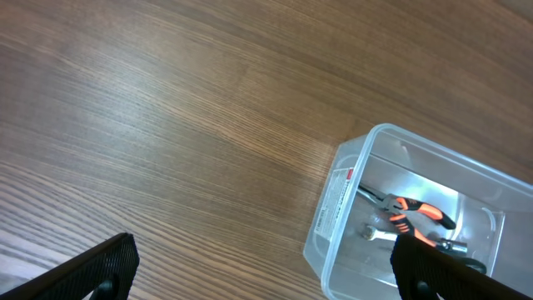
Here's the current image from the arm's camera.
[request] How close are the fingertips to the black-and-orange handle at x=411, y=204, distance-wise?
[1] 0.084 m [2] 0.674 m [3] 0.337 m [4] 0.168 m
[reply] [3] 0.337 m
